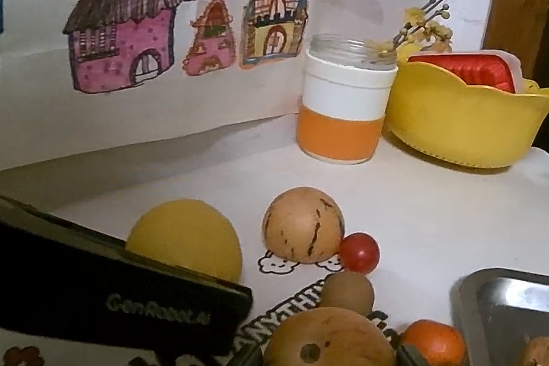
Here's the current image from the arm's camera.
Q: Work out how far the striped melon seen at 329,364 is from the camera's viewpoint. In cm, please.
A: About 12.8 cm.
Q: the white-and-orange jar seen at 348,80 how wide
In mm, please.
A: About 74 mm, judging by the image.
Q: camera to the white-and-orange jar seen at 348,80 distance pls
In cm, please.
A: Approximately 35.2 cm.
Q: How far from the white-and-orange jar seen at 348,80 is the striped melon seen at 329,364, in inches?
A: Roughly 11.2 in in a straight line.
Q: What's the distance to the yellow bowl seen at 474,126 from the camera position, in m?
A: Roughly 0.386 m.
